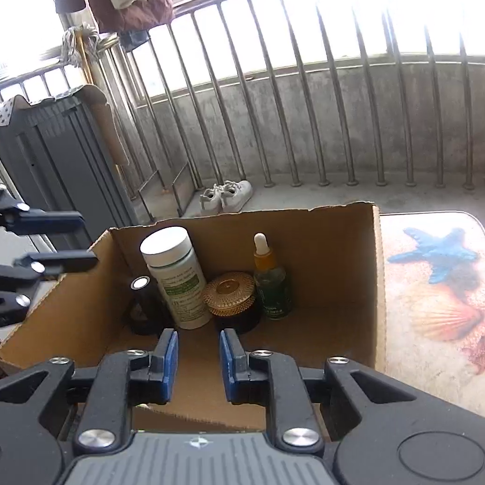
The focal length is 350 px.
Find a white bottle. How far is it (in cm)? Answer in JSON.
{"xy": [169, 254], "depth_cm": 34.2}
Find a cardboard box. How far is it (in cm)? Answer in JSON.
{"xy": [328, 250], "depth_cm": 32.5}
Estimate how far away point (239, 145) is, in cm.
182.7
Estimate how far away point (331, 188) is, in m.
1.665
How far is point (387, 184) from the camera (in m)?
1.541
